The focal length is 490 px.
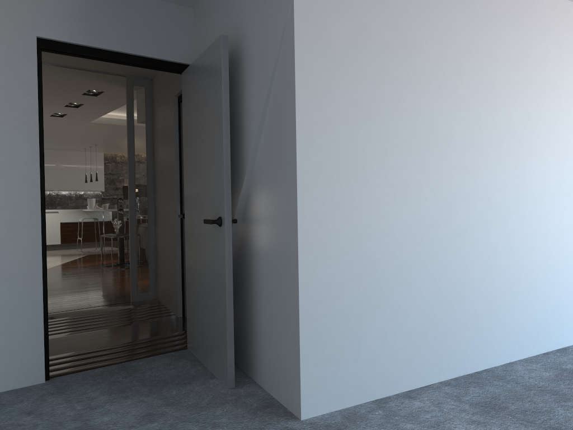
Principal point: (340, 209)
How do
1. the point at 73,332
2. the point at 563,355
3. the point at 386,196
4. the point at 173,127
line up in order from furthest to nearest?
the point at 173,127 > the point at 73,332 > the point at 563,355 > the point at 386,196

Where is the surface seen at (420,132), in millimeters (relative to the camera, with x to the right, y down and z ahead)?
(457, -441, 2814)

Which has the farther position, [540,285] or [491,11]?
[540,285]

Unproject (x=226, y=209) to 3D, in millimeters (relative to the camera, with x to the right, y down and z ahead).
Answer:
(-652, -6, 2822)

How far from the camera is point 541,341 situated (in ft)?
11.2

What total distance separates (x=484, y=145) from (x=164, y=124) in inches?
133

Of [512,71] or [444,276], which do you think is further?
[512,71]

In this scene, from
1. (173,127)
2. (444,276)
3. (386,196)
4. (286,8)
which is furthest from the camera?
(173,127)

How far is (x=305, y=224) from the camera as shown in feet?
7.95

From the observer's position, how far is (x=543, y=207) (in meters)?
3.41

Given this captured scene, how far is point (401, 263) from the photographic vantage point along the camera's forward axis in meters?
2.74

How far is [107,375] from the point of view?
3.10 m

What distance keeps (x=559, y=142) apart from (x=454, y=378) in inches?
71.5

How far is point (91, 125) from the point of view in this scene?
8.73 m

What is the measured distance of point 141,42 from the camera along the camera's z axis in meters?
3.37

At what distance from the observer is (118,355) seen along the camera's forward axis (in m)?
3.50

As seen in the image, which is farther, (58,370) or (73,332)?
(73,332)

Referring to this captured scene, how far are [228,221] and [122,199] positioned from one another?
7.11 metres

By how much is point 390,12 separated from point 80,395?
2750 mm

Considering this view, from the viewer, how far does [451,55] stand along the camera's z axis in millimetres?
2940

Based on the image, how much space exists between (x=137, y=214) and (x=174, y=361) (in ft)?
8.65

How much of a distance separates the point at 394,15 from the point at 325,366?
6.28 feet

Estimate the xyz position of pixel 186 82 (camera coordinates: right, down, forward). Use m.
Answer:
(-1.09, -0.90, 3.49)
